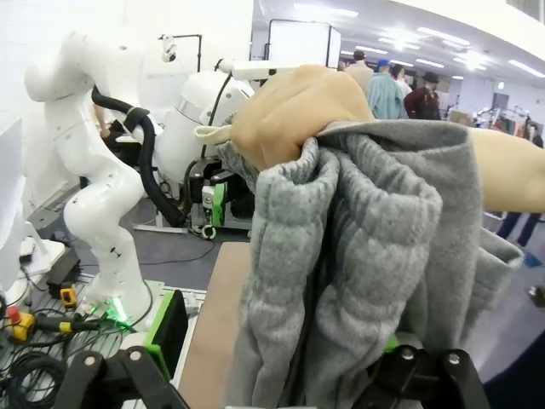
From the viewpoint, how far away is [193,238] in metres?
2.576

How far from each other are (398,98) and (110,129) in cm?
331.2

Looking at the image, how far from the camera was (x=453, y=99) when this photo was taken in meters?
5.368

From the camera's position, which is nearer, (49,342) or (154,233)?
(49,342)

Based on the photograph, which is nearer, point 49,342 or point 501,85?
point 49,342

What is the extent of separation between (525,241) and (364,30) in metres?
4.866

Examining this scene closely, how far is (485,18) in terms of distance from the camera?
2.948m

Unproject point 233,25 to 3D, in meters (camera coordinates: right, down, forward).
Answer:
(-0.490, -2.374, 3.391)

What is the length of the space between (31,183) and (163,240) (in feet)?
5.246

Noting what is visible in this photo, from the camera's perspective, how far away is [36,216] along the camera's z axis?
1823mm

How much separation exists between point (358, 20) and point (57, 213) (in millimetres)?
5426

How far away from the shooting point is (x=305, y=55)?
420.4 centimetres

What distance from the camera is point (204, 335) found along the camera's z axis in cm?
58.3

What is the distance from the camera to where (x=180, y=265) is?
7.362 feet

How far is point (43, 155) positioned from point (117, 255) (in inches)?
112.12

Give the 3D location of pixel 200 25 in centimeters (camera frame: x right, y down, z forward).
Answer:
(-91.1, -238.7, 333.4)

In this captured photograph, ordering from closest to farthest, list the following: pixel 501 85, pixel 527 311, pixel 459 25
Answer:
pixel 527 311 < pixel 459 25 < pixel 501 85

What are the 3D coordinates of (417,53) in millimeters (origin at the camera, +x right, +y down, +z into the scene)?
(2974, -3283, 5239)

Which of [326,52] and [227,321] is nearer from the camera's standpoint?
[227,321]

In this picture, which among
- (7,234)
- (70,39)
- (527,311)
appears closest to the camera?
(70,39)

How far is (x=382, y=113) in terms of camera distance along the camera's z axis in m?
3.552

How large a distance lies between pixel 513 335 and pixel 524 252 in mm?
1409

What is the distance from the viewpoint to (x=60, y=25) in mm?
2205
